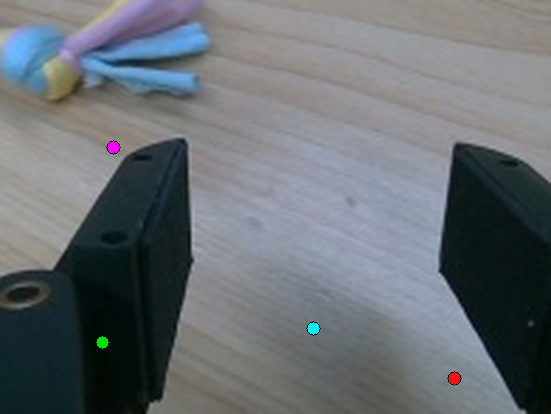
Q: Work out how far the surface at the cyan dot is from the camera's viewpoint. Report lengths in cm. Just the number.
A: 13.1
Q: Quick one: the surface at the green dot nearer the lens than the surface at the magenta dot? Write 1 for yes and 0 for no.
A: 1
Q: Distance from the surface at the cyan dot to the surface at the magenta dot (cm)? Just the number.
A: 6.4
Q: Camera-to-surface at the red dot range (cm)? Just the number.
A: 12.8
